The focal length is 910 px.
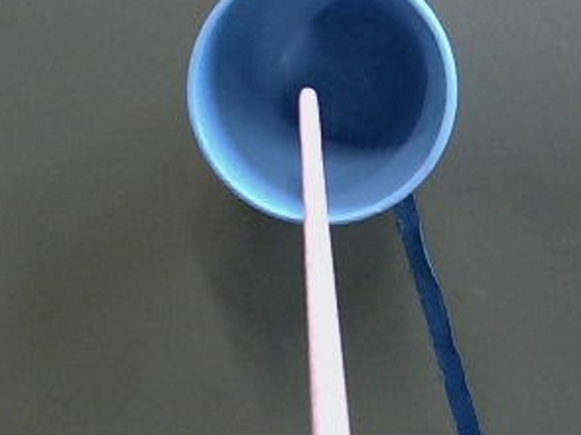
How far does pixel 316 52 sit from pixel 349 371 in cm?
14.2

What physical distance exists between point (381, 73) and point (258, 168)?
0.275 feet

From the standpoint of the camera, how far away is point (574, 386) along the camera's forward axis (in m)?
0.40

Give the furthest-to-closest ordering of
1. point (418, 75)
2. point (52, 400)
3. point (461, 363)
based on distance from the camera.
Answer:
point (52, 400) → point (461, 363) → point (418, 75)

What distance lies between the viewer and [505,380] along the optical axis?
0.40m

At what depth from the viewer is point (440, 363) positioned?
15.85 inches

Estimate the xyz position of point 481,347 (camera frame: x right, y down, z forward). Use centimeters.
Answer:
(8.2, 5.6, 39.9)

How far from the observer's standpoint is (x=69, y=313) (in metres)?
0.42

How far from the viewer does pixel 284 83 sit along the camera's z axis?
36.9 cm

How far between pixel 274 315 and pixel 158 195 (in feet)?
0.24

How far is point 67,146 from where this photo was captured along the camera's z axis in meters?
0.41

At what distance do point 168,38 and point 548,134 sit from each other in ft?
0.54

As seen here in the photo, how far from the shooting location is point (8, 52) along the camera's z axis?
40.1 cm

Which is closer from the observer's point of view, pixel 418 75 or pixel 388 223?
pixel 418 75

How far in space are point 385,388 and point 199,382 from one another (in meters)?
0.08

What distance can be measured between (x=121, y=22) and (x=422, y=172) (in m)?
0.17

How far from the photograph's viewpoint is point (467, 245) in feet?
1.28

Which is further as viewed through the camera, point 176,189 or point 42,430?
point 42,430

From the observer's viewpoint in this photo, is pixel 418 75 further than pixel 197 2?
No

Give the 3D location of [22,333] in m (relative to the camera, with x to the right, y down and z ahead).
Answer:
(-0.126, 0.055, 0.427)

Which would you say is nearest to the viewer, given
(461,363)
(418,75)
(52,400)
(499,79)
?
(418,75)

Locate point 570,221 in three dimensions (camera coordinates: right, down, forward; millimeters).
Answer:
(116, 1, 383)

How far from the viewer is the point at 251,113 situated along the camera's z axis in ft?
1.10
